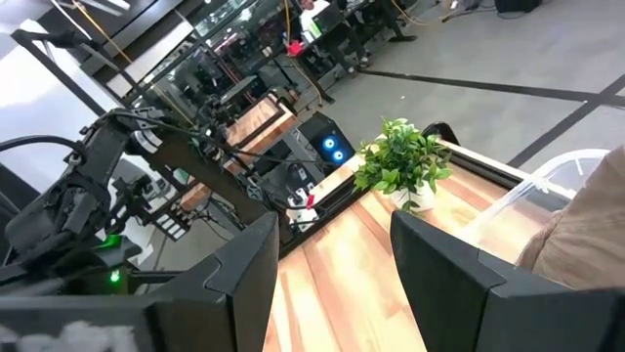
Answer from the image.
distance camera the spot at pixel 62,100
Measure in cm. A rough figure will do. ~374 centimeters.
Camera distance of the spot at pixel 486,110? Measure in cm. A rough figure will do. ~215 centimeters.
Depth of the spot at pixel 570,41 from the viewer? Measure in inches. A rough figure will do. ~85 inches.
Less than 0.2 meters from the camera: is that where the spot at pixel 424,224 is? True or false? True.
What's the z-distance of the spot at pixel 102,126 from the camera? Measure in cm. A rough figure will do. ~40 centimeters.
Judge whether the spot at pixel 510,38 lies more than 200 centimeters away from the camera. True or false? True.
